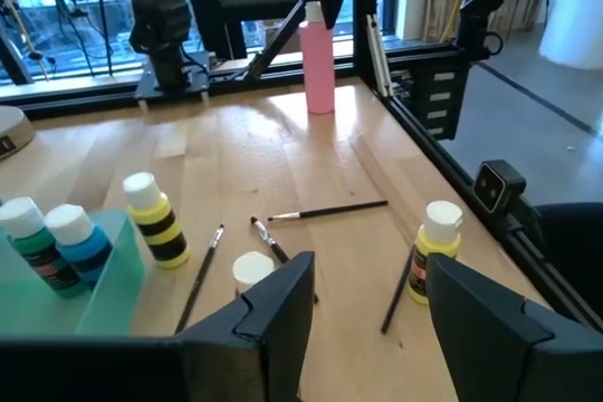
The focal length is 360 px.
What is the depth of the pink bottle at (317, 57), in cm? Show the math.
Physical size ≈ 4.6 cm
Endpoints: (303, 58), (333, 56)
Size in pixels = sqrt((333 - 303)^2 + (58 - 56)^2) = 30 px
Depth = focal length * physical size / size in pixels = 360 * 4.6 / 30 = 55.2 cm
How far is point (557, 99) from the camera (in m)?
2.494
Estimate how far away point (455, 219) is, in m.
0.265
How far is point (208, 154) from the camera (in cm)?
52.0
